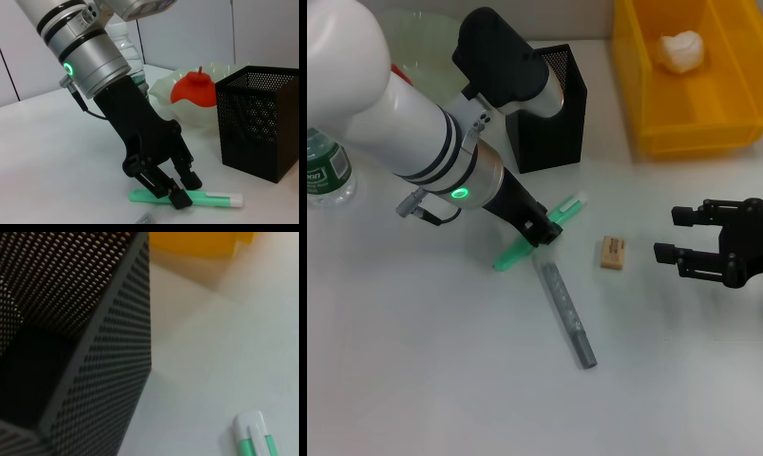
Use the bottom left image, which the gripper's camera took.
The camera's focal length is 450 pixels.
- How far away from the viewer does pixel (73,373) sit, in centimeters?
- 11.5 cm
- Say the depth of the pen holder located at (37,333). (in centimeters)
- 23.7 cm
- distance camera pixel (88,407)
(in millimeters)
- 138 mm
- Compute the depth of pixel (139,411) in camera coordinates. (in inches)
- 8.7 in
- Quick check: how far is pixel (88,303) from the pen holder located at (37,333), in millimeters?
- 55 mm
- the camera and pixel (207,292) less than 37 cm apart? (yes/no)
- yes
